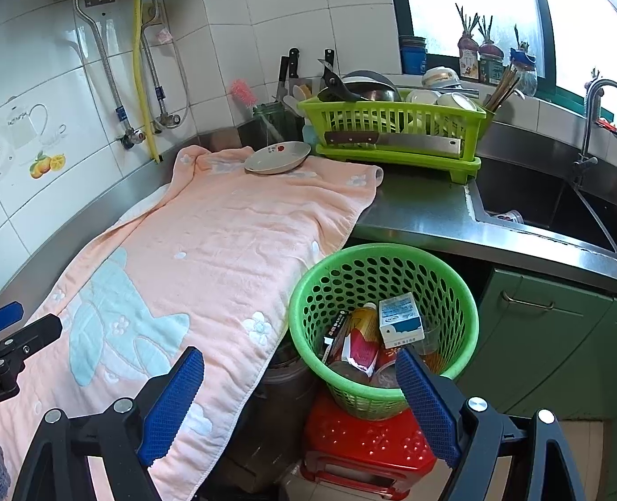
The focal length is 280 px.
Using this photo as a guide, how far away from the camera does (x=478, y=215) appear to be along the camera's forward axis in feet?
1.462

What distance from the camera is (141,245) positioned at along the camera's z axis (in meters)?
0.516

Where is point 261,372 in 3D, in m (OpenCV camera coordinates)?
(-0.058, 0.153, 0.315)

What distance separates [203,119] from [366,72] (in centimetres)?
52.8

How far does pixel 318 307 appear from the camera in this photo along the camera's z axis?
452 millimetres

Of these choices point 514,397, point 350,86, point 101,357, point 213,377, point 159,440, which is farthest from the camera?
point 514,397

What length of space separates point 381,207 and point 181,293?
1.243 feet

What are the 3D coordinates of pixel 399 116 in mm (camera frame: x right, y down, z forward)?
(195, -291, 518)

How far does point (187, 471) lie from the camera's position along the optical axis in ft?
0.636

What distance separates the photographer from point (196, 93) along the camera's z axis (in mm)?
723

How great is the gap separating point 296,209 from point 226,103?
486 millimetres

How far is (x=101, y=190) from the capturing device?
0.547m

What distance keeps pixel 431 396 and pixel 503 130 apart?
2.925ft

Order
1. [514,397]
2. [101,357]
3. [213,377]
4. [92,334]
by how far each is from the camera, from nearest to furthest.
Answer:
[213,377] < [101,357] < [92,334] < [514,397]

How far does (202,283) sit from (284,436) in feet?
1.948

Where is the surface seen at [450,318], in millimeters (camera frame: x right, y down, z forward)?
(229, 104, 386)

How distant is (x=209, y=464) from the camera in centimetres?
21.6

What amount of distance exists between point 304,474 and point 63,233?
3.295ft

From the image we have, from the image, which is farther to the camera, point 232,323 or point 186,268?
point 186,268

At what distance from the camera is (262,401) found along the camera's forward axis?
0.761 meters

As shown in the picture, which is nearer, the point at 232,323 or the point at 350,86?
the point at 232,323

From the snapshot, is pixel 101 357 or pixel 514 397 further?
pixel 514 397

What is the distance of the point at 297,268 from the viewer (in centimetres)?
41.0
